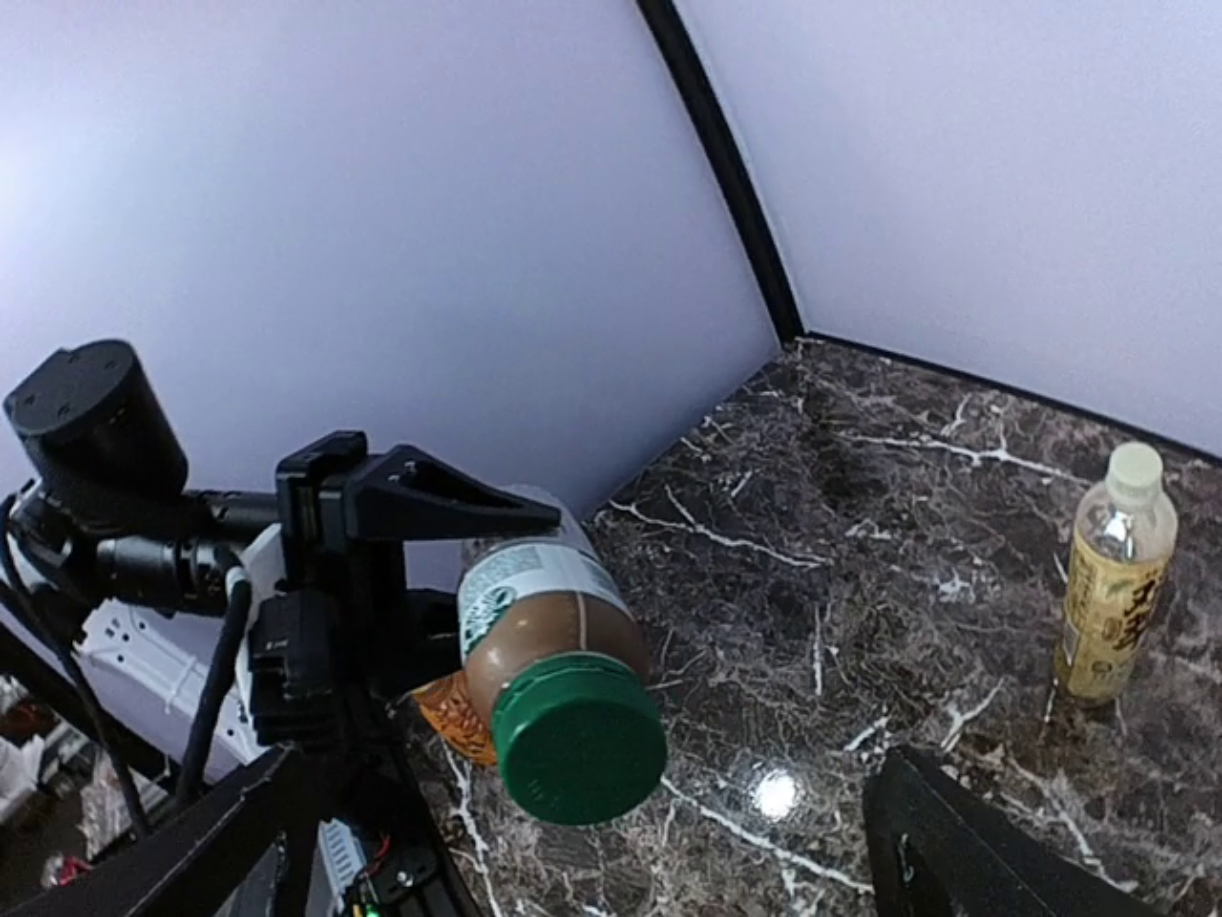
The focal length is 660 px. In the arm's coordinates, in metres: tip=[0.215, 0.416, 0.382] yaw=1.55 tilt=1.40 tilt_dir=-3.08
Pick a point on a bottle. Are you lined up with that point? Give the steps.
Bottle: pixel (1127, 524)
Spot straight below the gripper: below the picture
Gap right in the picture ≈ 0.210 m
Gap up in the picture ≈ 0.143 m
Picture right, in the arm's axes = (cos(yaw), sin(yaw)) = (cos(1.55), sin(1.55)) = (0.021, 1.000)
Picture up, in the arm's axes = (-sin(yaw), cos(yaw)) = (-1.000, 0.021)
Move = gap right × picture right + gap up × picture up = 0.210 × (0.021, 1.000) + 0.143 × (-1.000, 0.021) = (-0.139, 0.213) m
Goal = tip + move = (0.215, 0.416) + (-0.139, 0.213) = (0.076, 0.629) m
Distance to move = √((-0.139)² + 0.213²) = 0.254 m
Lined up (within 0.02 m)? 0.254 ≥ 0.02, so no
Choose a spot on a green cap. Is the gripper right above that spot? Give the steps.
Green cap: pixel (579, 736)
Spot straight below the gripper: below the picture
Gap right in the picture ≈ -0.017 m
Gap up in the picture ≈ 0.029 m
Picture right, in the arm's axes = (cos(yaw), sin(yaw)) = (cos(1.55), sin(1.55)) = (0.021, 1.000)
Picture up, in the arm's axes = (-sin(yaw), cos(yaw)) = (-1.000, 0.021)
Move = gap right × picture right + gap up × picture up = -0.017 × (0.021, 1.000) + 0.029 × (-1.000, 0.021) = (-0.029, -0.016) m
Goal = tip + move = (0.215, 0.416) + (-0.029, -0.016) = (0.186, 0.400) m
Distance to move = √((-0.029)² + (-0.016)²) = 0.033 m
Lined up (within 0.02 m)? 0.033 ≥ 0.02, so no
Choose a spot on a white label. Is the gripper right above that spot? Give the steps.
White label: pixel (520, 572)
Spot straight below the gripper: below the picture
Gap right in the picture ≈ -0.040 m
Gap up in the picture ≈ 0.092 m
Picture right, in the arm's axes = (cos(yaw), sin(yaw)) = (cos(1.55), sin(1.55)) = (0.021, 1.000)
Picture up, in the arm's axes = (-sin(yaw), cos(yaw)) = (-1.000, 0.021)
Move = gap right × picture right + gap up × picture up = -0.040 × (0.021, 1.000) + 0.092 × (-1.000, 0.021) = (-0.093, -0.038) m
Goal = tip + move = (0.215, 0.416) + (-0.093, -0.038) = (0.122, 0.378) m
Distance to move = √((-0.093)² + (-0.038)²) = 0.100 m
Lined up (within 0.02 m)? 0.100 ≥ 0.02, so no
